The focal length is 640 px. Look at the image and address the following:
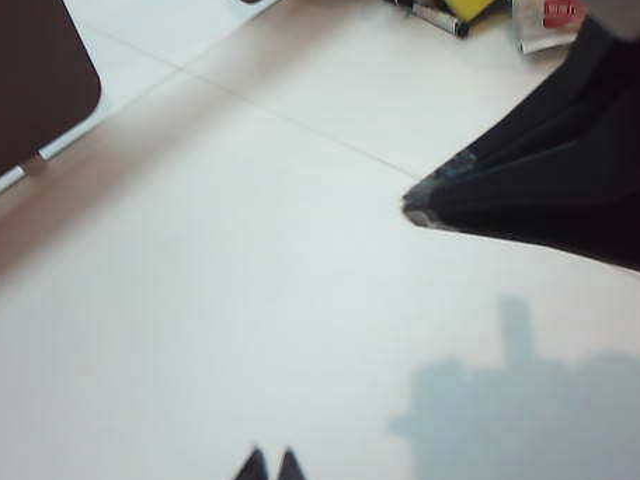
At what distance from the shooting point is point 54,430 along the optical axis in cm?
47.2

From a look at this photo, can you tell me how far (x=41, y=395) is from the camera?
494mm

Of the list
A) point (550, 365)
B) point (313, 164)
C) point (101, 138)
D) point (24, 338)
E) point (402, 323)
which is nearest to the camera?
point (550, 365)

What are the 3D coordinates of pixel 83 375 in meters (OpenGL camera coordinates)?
(-0.181, -0.104, -0.498)

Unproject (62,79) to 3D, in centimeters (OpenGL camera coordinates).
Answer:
(-25.4, 15.9, -63.3)

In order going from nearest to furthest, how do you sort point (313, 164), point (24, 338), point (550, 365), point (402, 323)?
1. point (550, 365)
2. point (402, 323)
3. point (24, 338)
4. point (313, 164)

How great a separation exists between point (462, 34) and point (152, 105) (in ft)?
1.18

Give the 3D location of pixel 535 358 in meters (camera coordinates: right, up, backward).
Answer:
(0.152, -0.084, -0.451)

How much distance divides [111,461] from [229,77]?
44.3cm

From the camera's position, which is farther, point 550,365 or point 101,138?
point 101,138

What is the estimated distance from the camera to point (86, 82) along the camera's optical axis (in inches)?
25.77

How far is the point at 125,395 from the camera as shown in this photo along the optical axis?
482mm

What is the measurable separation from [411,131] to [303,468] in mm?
341

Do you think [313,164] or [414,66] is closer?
[313,164]

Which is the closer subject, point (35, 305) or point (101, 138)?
point (35, 305)

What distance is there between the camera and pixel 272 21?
2.617 feet

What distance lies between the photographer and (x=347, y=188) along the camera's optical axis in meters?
0.59

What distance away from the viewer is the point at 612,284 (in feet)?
1.57

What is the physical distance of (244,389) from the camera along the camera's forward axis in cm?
47.0

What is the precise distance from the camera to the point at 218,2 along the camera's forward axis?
851 mm

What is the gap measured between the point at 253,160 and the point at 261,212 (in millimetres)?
74

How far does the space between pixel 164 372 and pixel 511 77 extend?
0.45 metres

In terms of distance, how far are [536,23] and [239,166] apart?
0.34 meters
